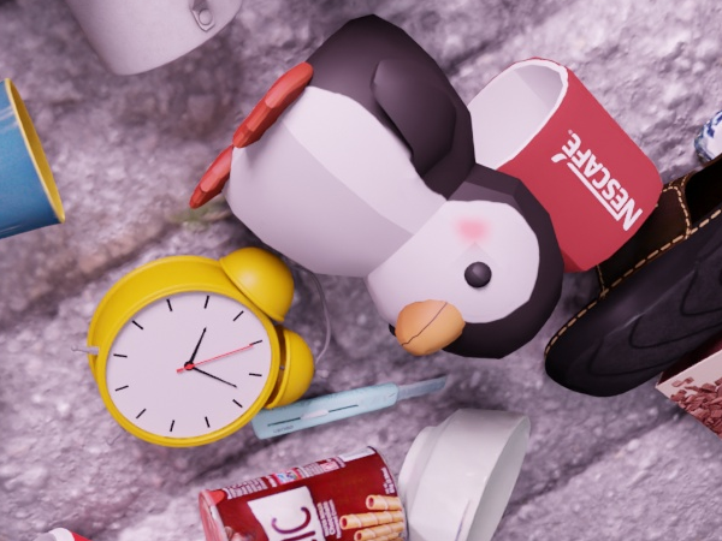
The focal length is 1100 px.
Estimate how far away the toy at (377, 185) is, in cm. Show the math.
Edge pixels: (263, 97), (561, 293)
Actual span ~ 18.8 cm
Span in the image = sqrt((561 - 263)**2 + (293 - 97)**2) = 357 px
Distance from the camera = focal length * actual span / span in the image = 1100 * 18.8 / 357 = 57.9 cm
